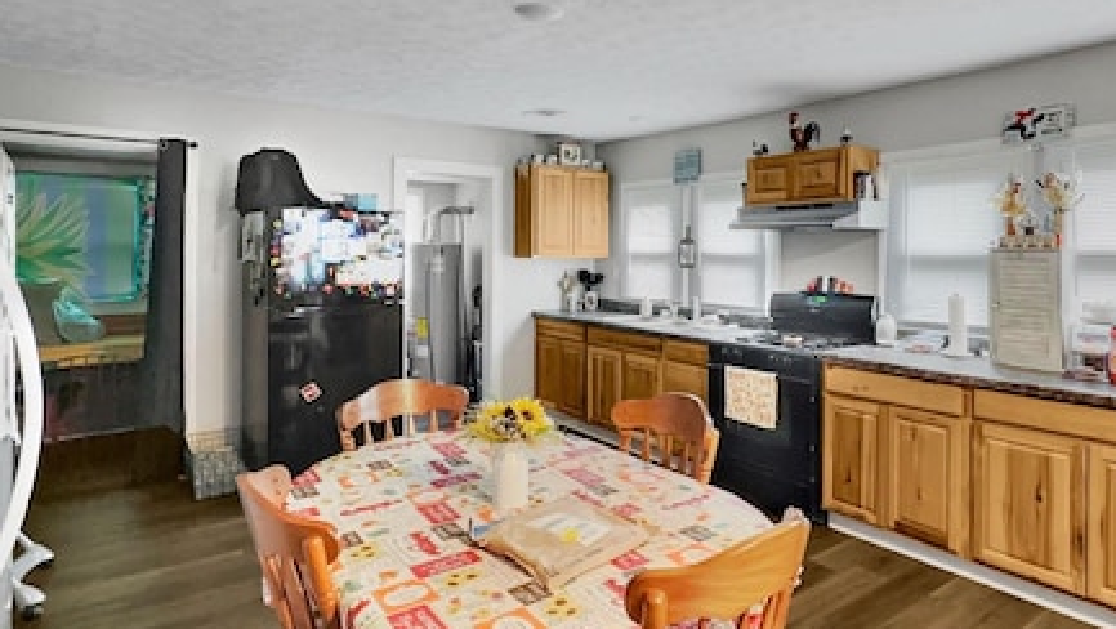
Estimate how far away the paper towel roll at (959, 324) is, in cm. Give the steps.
Edges: (958, 293), (958, 356)
Actual size ≈ 31.9 cm
Size in pixels = 356 - 293 = 63 px
Focal length ≈ 700 px
Depth = focal length * actual size / size in pixels = 700 * 31.9 / 63 = 354.4 cm
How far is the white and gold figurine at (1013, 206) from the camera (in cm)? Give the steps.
Edges: (1013, 175), (1016, 245)
Actual size ≈ 32.6 cm
Size in pixels = sqrt((1016 - 1013)^2 + (245 - 175)^2) = 70 px
Depth = focal length * actual size / size in pixels = 700 * 32.6 / 70 = 326.0 cm
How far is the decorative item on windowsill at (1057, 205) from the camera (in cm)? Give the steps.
Edges: (1045, 171), (1061, 246)
Actual size ≈ 34.7 cm
Size in pixels = sqrt((1061 - 1045)^2 + (246 - 171)^2) = 77 px
Depth = focal length * actual size / size in pixels = 700 * 34.7 / 77 = 315.5 cm
